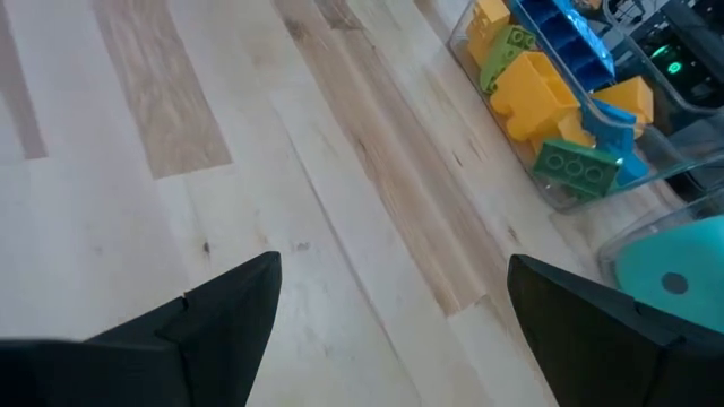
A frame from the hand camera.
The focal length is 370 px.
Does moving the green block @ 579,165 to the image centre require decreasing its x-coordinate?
yes

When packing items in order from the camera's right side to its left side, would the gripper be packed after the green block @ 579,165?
yes

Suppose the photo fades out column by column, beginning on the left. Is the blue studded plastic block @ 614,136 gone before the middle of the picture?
no

